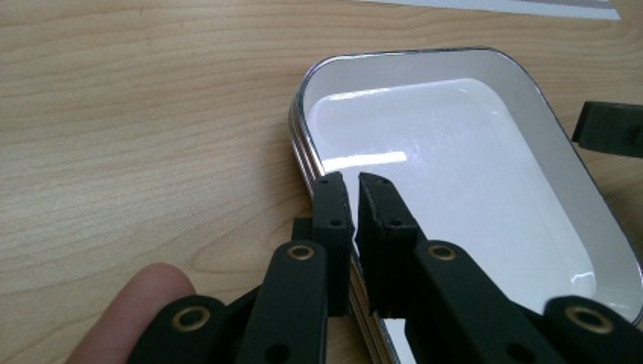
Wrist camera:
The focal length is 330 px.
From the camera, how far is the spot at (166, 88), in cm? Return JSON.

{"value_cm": 13.8}

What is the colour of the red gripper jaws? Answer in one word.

Black

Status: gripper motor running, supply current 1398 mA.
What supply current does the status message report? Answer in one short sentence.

The supply current is 1398 mA.

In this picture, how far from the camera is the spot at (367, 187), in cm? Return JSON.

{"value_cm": 9.4}

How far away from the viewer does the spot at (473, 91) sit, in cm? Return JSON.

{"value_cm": 20.0}

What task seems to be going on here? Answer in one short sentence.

The gripper seems to be picking up a tray by its rim.

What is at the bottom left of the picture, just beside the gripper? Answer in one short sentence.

It is a person's fingertip.

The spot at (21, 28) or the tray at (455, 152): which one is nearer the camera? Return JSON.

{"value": "spot at (21, 28)"}

